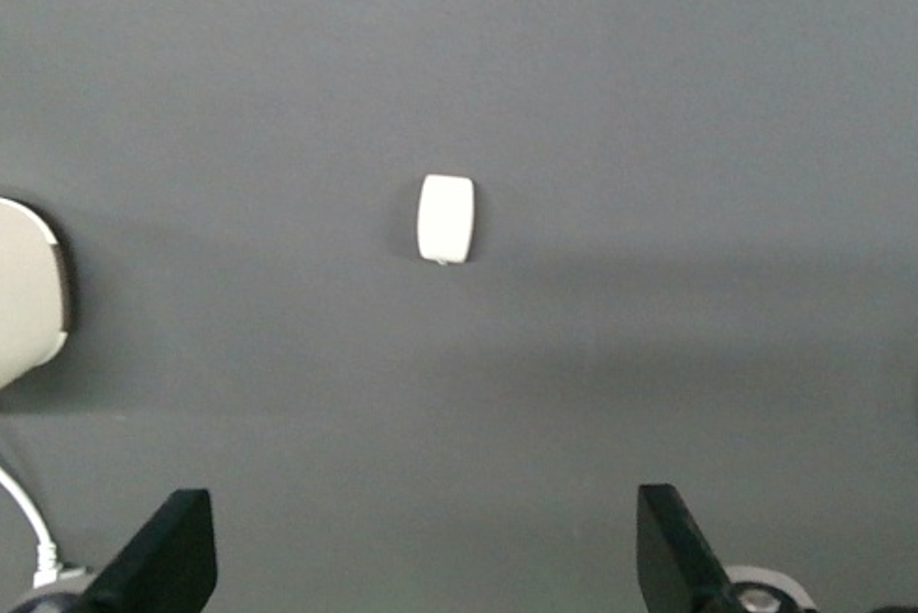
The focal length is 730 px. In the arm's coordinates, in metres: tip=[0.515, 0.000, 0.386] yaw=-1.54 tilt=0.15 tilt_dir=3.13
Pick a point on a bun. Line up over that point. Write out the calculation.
Bun: pixel (446, 220)
Going straight down, the gripper lands at: (462, 226)
Offset right in the picture ≈ -0.011 m
Offset up in the picture ≈ 0.005 m
Picture right, in the arm's axes = (cos(yaw), sin(yaw)) = (cos(-1.54), sin(-1.54)) = (0.031, -1.000)
Picture up, in the arm's axes = (-sin(yaw), cos(yaw)) = (1.000, 0.031)
Move = offset right × picture right + offset up × picture up = -0.011 × (0.031, -1.000) + 0.005 × (1.000, 0.031) = (0.005, 0.011) m
Goal = tip + move = (0.515, 0.000) + (0.005, 0.011) = (0.520, 0.011) m
Length of the move = √(0.005² + 0.011²) = 0.012 m
Lined up already (within 0.02 m)? 0.012 < 0.02, so yes
